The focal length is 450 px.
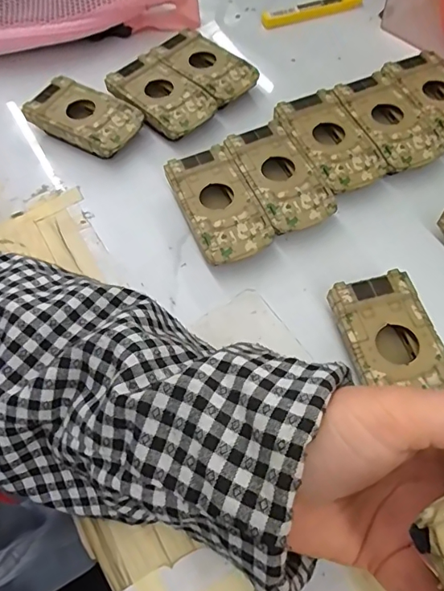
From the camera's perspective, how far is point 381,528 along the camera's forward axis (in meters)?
0.182

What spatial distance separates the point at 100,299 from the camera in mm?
235

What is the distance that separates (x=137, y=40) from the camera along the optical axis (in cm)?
46.0

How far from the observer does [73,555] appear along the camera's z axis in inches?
13.27

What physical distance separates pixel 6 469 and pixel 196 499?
0.363 ft

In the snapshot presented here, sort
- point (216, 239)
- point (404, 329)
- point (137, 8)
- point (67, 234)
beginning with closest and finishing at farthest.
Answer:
point (404, 329)
point (216, 239)
point (67, 234)
point (137, 8)

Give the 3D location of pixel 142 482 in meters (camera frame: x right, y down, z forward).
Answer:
(-0.029, 0.069, 0.167)

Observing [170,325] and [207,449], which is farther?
[170,325]

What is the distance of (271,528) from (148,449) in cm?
5.1

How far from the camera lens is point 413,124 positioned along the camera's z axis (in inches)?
13.55

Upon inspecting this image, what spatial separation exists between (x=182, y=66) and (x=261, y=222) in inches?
7.26

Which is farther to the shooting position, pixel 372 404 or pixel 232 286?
pixel 232 286

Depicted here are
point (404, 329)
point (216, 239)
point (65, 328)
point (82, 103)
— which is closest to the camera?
point (65, 328)

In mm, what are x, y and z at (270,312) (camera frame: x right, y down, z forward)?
(33, 12, 305)

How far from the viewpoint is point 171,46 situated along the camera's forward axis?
0.407m

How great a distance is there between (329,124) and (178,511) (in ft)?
0.987

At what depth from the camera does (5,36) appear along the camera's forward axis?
415 mm

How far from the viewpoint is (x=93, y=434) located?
0.180 meters

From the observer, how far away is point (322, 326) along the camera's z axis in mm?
301

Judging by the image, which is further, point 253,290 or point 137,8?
point 137,8

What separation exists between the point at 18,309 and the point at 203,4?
0.683 metres

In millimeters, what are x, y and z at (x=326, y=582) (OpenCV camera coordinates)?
(52, 143, 226)

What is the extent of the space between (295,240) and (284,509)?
0.202m
